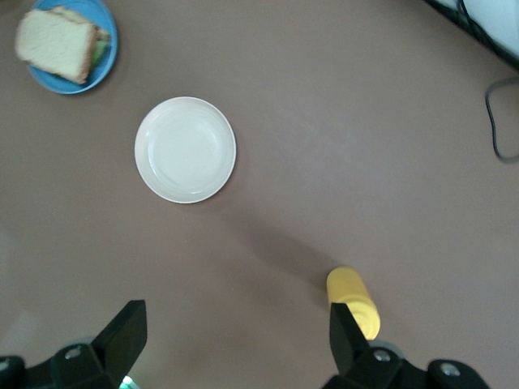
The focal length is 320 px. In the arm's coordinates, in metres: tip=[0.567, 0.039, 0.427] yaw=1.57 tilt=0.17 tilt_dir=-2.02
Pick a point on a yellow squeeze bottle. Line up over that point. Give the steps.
Yellow squeeze bottle: at (353, 299)
Going straight down, the gripper lands at: (287, 217)
Gap right in the image ~ 0.097 m
Gap up in the image ~ -0.095 m
Image right, in the arm's axes = (cos(yaw), sin(yaw)) = (cos(1.57), sin(1.57)) = (0.001, 1.000)
Image up, in the arm's axes = (-sin(yaw), cos(yaw)) = (-1.000, 0.001)
Move = gap right * image right + gap up * image up = 0.097 * (0.001, 1.000) + (-0.095) * (-1.000, 0.001) = (0.095, 0.097) m
Target = tip + move = (0.567, 0.039) + (0.095, 0.097) = (0.662, 0.136) m
Length of the move = sqrt(0.095**2 + 0.097**2) = 0.136 m
Already lined up (within 0.02 m)? 0.136 >= 0.02, so no
